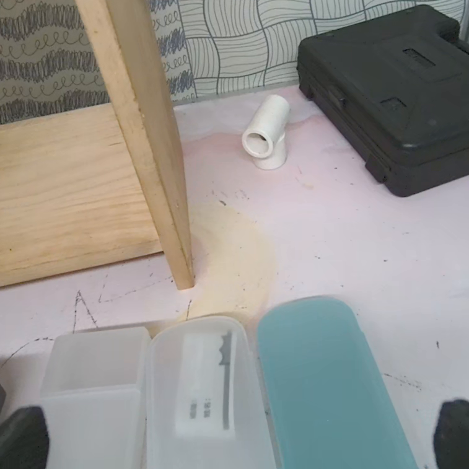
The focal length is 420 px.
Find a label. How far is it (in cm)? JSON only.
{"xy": [207, 349], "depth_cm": 30.0}
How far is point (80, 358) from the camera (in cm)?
29.7
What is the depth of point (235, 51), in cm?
57.1
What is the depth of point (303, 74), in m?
0.518
